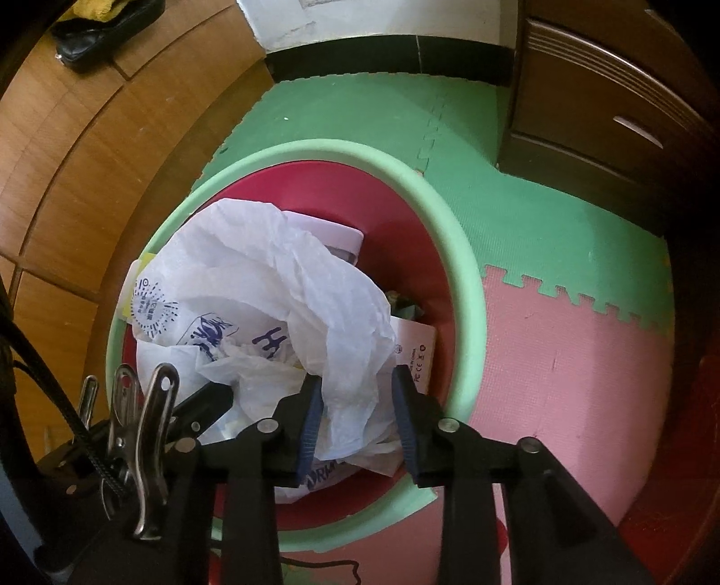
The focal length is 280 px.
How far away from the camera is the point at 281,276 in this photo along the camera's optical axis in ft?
0.379

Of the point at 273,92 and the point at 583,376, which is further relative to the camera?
the point at 273,92

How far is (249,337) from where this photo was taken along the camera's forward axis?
5.15 inches

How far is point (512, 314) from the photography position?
330 millimetres

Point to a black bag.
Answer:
(104, 27)

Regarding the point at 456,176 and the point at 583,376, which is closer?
the point at 583,376

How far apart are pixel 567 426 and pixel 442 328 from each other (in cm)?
29.4

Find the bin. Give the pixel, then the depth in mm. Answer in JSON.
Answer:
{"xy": [455, 251], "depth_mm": 98}

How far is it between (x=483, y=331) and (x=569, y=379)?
318 millimetres

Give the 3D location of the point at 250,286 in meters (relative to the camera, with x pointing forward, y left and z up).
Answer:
(0.124, 0.051, 0.007)

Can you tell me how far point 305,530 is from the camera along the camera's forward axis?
0.099 m

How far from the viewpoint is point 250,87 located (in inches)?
23.27

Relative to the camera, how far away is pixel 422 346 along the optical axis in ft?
0.524

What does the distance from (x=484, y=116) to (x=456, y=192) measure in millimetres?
242

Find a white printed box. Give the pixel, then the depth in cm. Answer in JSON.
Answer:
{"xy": [416, 351], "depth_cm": 15.8}

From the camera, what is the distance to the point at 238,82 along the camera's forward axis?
1.754 feet

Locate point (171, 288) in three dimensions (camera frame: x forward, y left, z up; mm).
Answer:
(121, 98, 7)

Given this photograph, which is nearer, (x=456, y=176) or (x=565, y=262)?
(x=565, y=262)

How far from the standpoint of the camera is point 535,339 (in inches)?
12.34

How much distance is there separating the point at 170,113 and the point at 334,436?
68.8 cm
